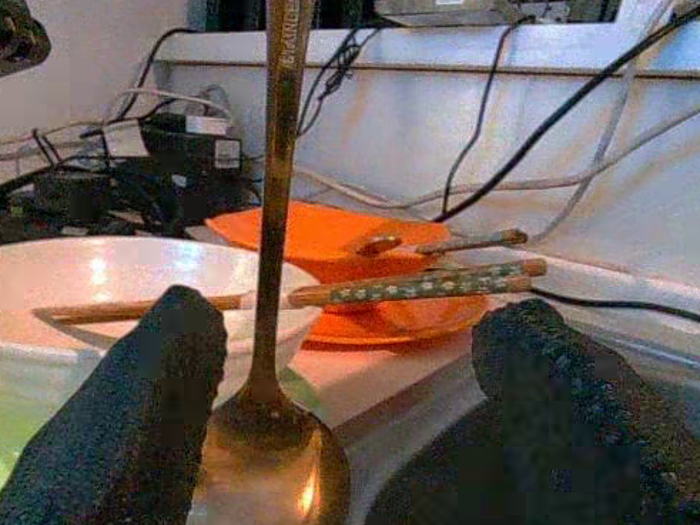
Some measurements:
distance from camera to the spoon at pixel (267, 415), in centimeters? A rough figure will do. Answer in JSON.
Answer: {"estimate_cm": 13}
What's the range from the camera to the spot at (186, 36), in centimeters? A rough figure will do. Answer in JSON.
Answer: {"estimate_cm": 80}
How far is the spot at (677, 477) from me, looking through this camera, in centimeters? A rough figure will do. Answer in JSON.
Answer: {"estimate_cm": 6}
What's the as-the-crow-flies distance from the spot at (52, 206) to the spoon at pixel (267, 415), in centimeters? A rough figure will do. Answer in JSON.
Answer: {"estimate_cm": 46}
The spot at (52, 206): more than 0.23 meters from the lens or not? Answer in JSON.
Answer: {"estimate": true}
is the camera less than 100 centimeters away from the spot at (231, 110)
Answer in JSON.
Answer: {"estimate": true}
